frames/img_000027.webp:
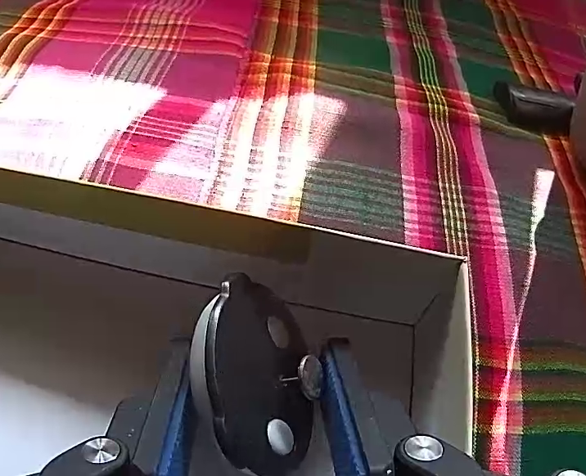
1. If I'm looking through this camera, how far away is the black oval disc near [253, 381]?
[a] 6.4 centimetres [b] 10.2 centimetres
[b]
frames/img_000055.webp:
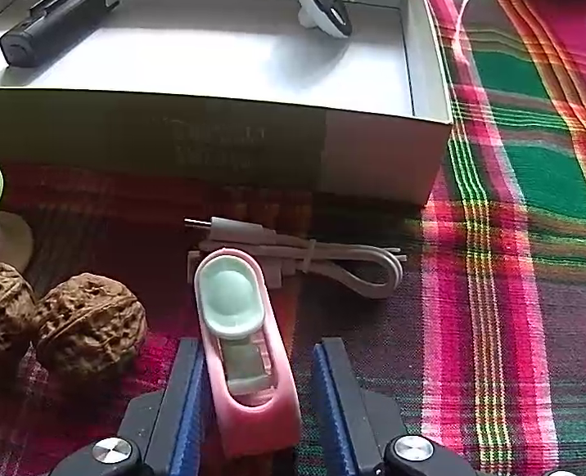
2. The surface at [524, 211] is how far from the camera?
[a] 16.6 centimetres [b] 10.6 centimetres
[a]
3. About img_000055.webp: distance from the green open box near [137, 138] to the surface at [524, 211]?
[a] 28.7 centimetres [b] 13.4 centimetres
[b]
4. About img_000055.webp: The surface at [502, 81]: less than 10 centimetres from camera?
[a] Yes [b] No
[b]
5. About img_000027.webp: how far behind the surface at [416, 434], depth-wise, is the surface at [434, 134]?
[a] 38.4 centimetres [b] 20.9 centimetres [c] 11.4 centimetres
[c]
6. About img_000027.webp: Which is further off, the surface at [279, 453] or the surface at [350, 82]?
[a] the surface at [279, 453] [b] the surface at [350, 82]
[b]
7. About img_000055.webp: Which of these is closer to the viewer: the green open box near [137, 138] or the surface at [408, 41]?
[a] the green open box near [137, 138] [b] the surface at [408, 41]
[a]
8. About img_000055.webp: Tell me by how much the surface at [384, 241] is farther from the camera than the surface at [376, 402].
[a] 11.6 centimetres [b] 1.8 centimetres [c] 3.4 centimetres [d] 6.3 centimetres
[d]
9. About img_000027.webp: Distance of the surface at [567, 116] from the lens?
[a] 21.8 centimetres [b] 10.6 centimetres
[a]
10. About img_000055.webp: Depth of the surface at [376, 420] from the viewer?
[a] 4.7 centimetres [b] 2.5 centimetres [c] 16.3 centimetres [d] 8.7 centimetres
[d]
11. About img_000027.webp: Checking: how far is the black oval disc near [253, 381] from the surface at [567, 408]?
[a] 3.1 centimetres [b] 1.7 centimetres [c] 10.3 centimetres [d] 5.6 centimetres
[c]
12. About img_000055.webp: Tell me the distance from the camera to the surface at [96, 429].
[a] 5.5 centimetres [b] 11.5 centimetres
[b]
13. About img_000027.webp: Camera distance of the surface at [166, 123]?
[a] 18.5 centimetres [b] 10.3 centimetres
[a]
